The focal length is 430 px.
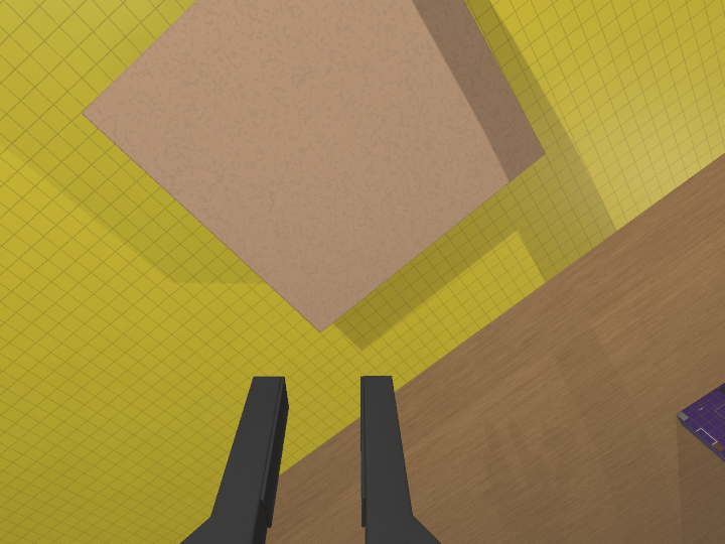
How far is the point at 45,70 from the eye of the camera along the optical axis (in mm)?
290

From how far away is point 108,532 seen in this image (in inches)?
18.79

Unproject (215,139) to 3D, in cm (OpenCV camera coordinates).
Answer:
(-8.6, -7.7, 25.3)

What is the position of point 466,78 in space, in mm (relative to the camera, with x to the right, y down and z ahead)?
(64, -119, 265)

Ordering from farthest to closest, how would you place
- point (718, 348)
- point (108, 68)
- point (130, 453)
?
point (718, 348)
point (130, 453)
point (108, 68)

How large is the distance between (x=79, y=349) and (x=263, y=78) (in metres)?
0.295

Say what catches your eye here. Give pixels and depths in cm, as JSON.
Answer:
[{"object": "box", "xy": [321, 134], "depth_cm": 26.3}]

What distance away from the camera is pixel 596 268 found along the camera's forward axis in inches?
61.53

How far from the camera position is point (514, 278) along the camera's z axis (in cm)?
43.7

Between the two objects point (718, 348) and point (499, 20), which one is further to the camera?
point (718, 348)

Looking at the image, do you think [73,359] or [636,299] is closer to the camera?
[73,359]

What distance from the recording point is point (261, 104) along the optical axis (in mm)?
249

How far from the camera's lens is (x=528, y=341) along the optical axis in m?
1.649

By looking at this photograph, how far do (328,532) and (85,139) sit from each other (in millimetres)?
2020

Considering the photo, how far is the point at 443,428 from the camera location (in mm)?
1764

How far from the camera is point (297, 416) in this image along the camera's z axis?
0.459 metres

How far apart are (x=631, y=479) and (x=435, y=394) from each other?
1.319m

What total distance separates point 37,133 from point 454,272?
1.157ft
